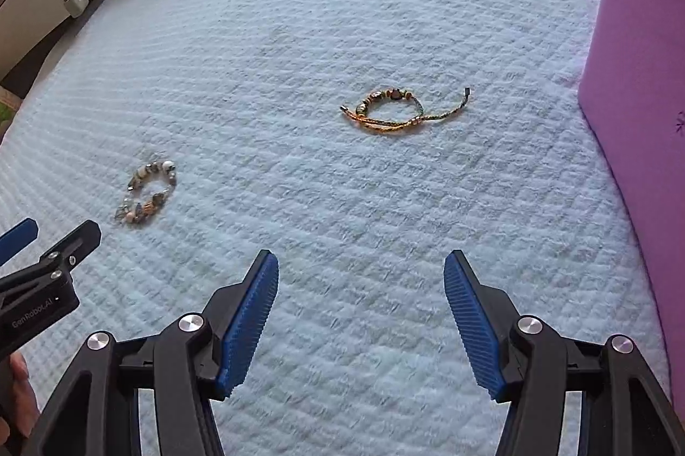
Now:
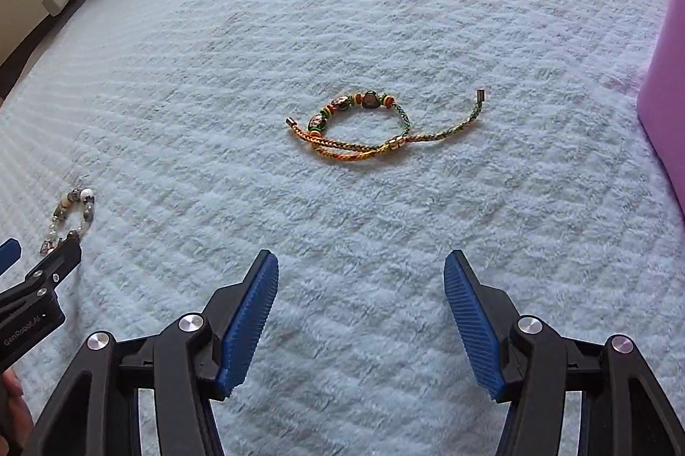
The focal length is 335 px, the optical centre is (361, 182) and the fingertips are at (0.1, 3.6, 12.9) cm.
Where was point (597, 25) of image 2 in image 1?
[555, 37]
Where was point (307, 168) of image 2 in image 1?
[358, 137]
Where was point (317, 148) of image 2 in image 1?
[364, 124]
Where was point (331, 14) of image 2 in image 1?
[358, 32]
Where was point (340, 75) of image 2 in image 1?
[372, 77]
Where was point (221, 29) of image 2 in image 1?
[269, 38]
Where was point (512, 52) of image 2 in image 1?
[489, 61]
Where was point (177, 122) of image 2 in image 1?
[249, 109]
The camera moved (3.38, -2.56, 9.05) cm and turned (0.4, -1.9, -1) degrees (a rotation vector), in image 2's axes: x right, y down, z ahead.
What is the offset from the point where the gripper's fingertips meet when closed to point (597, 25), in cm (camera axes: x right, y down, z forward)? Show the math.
In image 1: (555, 37)
Lens distortion: too large to triangulate
Estimated depth ≈ 19.0 cm
Right of the camera ≈ 18.4 cm
Down from the camera ≈ -12.1 cm
From the fingertips = (right, down, depth) - fingertips = (18.4, -12.1, 19.0) - (0.1, 3.6, 12.9) = (18.3, -15.7, 6.1) cm
Is that point where the fingertips would close? no
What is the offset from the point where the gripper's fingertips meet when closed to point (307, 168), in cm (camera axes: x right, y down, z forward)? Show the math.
In image 1: (358, 137)
Lens distortion: small
Without the rotation = (358, 137) rotated by (-0.4, 1.9, 1) degrees = (370, 139)
Disparity in x = 370 - 307 = 63 px
Pixels from centre = 370 - 361 = 9 px
Depth = (focal length * move right - pixels from centre * move ahead) / disparity = (335 * 3.38 - 9 * 9.05) / 63 = (1132.3 - 81.45) / 63 = 1050.85 / 63 = 16.7 cm
Right of the camera = (x - centre x) * depth / focal length = (307 - 361) * 16.7 / 335 = -2.7 cm
Down from the camera = (y - centre y) * depth / focal length = (168 - 182) * 16.7 / 335 = -0.7 cm
From the fingertips = (right, down, depth) - fingertips = (-2.7, -0.7, 16.7) - (0.1, 3.6, 12.9) = (-2.8, -4.3, 3.8) cm
Is that point where the fingertips would close? no
